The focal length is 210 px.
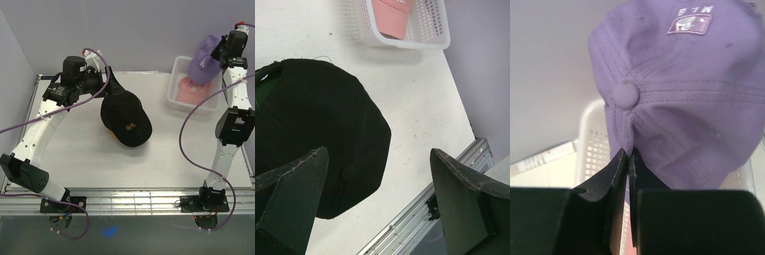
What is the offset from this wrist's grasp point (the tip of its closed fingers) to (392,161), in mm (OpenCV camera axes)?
(29, 72, 411)

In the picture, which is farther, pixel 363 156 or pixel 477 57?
pixel 477 57

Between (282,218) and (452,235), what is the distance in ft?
0.25

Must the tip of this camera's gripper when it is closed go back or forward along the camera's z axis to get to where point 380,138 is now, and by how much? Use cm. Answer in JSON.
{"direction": "forward", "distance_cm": 8.7}

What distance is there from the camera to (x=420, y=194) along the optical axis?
1.986ft

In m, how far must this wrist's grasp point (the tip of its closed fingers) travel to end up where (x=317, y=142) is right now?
0.08

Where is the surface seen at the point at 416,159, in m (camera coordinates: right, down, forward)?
(0.099, 0.094, 0.611)

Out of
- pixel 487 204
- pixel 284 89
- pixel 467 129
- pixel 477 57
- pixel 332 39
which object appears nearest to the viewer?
pixel 487 204

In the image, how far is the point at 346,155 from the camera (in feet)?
0.67

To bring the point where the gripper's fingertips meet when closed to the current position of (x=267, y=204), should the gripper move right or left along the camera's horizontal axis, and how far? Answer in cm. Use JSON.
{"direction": "left", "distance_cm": 3.9}

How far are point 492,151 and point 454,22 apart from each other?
509 mm

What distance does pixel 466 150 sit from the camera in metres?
0.76

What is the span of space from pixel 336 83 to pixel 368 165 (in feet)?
0.31

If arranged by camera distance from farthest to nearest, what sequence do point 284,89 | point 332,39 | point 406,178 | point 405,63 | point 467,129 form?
point 467,129, point 405,63, point 406,178, point 332,39, point 284,89

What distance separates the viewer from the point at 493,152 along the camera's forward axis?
2.704 ft

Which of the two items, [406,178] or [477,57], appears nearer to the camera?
[406,178]

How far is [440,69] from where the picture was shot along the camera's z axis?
71.5cm

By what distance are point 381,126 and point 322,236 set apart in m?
0.33

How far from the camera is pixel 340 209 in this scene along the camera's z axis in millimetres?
210

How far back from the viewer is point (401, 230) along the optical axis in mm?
556

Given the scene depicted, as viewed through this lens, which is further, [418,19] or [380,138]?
[418,19]

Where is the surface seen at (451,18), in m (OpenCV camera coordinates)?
(0.237, -0.375, 0.713)

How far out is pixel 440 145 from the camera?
2.220ft

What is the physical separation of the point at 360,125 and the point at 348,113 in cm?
1.7

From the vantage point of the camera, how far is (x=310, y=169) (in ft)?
0.38

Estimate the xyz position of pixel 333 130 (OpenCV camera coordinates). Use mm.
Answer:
(-48, 3, 206)

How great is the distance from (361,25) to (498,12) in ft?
1.36
